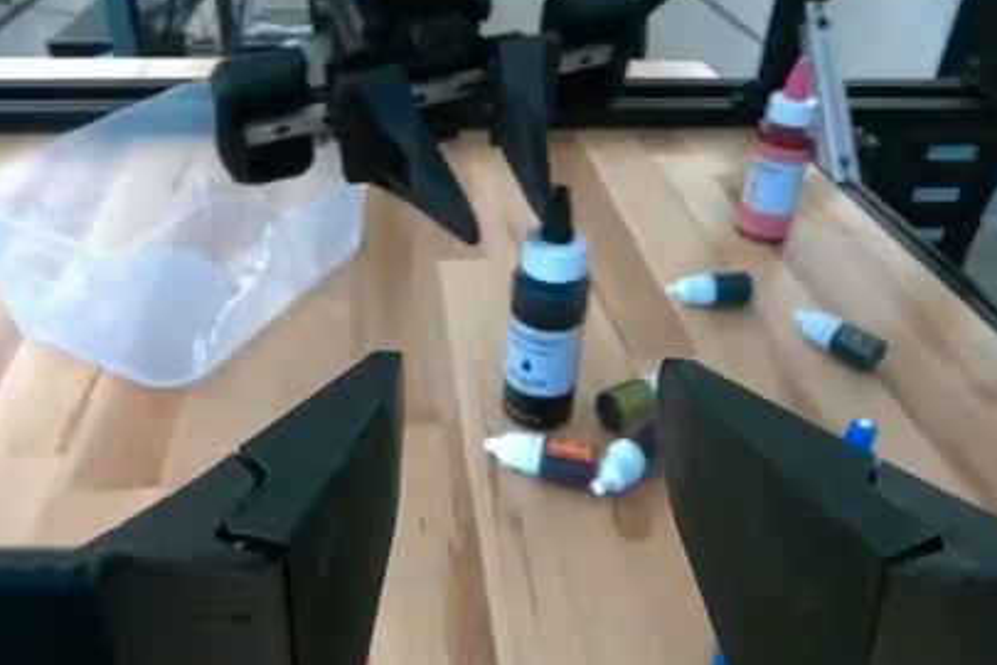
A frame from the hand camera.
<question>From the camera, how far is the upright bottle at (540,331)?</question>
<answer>34.7 cm</answer>
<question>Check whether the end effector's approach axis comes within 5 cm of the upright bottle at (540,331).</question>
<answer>No</answer>
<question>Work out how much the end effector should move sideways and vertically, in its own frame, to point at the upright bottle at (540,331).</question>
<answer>1.8 cm to the right, 9.3 cm down</answer>
